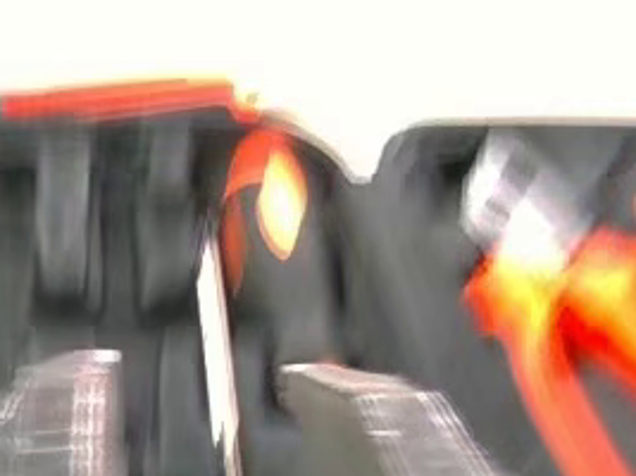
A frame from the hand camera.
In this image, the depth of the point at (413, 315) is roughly 22.6 centimeters.
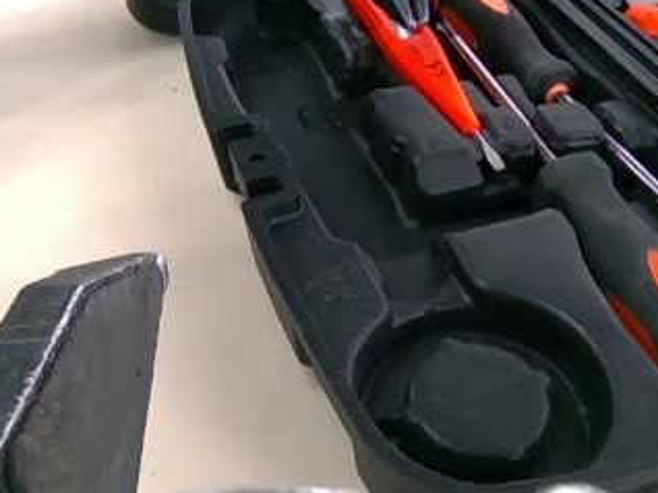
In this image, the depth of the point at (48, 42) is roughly 33.3 centimeters.
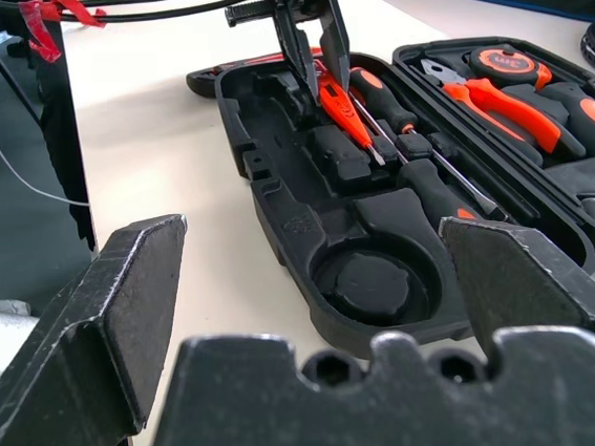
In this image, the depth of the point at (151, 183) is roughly 25.2 centimeters.
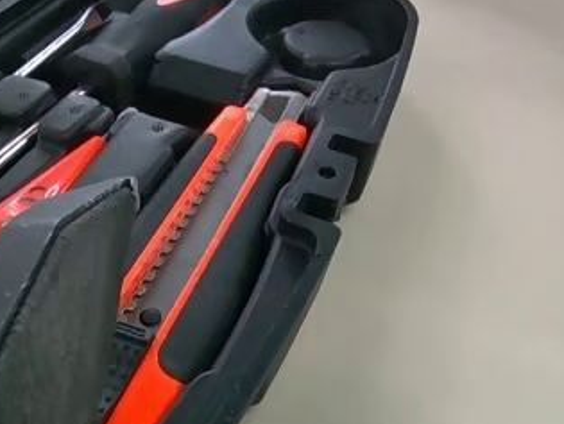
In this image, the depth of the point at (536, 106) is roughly 27.1 centimeters.
